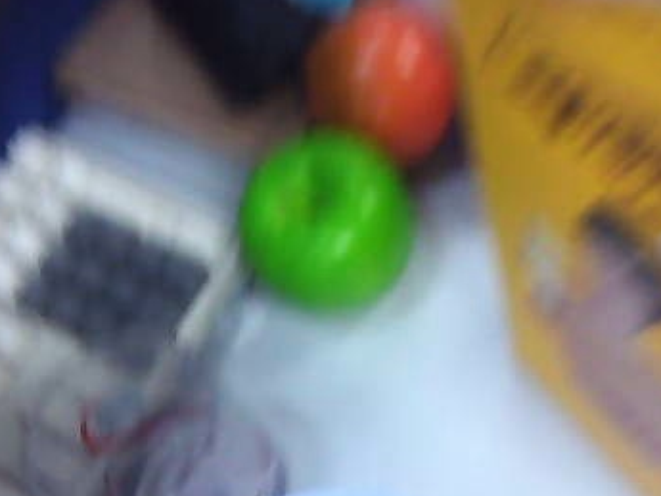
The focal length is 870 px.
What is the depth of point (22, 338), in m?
0.400
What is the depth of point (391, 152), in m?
0.419
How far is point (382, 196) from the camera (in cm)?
38.7
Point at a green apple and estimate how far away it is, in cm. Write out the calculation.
Location: (328, 225)
Endpoints: (327, 131), (327, 307)
Apparent size = 307 − 131 = 176 px
Actual size ≈ 8.0 cm
Distance = focal length × actual size ÷ apparent size = 870 × 8.0 ÷ 176 = 39.5 cm
